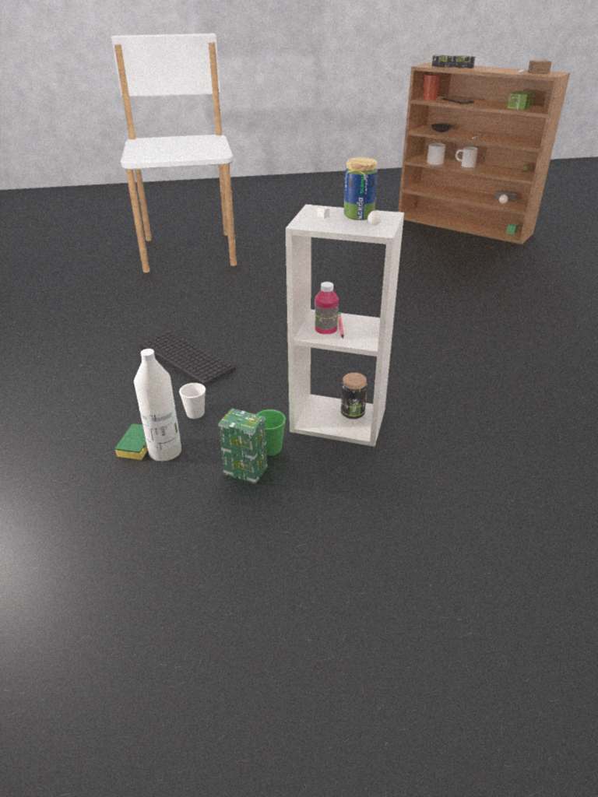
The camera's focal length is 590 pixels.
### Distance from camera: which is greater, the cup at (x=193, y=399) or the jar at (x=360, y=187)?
cup

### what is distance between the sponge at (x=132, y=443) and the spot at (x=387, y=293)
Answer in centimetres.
78

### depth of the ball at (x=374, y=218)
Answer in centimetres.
132

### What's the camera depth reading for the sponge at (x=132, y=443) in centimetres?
159

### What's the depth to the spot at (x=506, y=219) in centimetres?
297

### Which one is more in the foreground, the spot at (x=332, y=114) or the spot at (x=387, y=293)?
spot at (x=387, y=293)

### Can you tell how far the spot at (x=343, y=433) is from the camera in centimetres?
164

